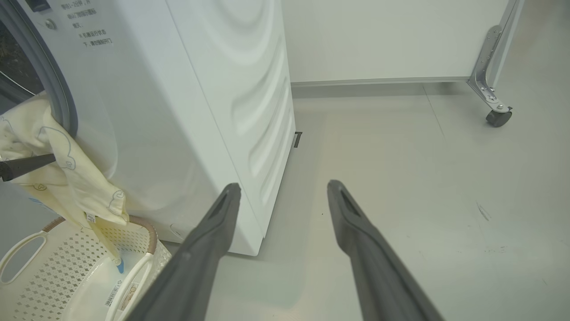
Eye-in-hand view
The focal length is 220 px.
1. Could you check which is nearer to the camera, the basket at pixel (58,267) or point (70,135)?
point (70,135)
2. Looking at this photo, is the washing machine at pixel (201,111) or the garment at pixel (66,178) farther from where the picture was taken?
the garment
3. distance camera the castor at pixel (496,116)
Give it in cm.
60.5 centimeters
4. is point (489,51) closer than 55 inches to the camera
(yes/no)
yes
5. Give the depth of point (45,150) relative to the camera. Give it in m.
0.289 meters
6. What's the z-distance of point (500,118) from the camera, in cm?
60.2 centimeters
